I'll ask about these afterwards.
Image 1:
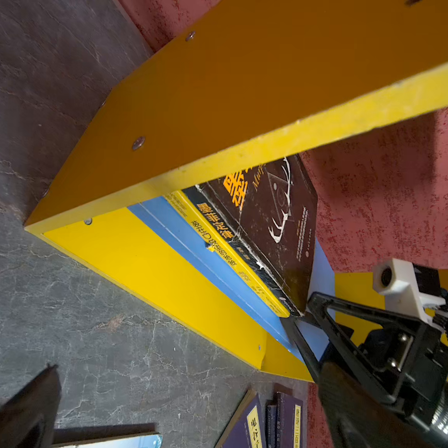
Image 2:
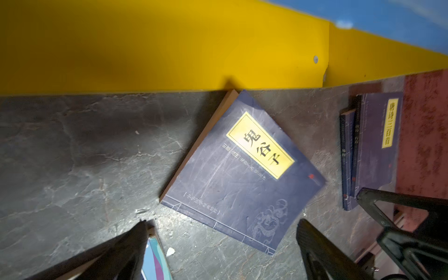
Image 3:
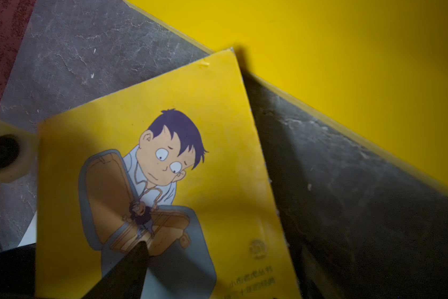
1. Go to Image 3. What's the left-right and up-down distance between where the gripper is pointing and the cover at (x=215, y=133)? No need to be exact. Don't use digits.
left: zero inches; up: two inches
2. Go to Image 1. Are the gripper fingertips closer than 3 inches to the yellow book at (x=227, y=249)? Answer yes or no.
no
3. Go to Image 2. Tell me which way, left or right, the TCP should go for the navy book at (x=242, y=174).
right
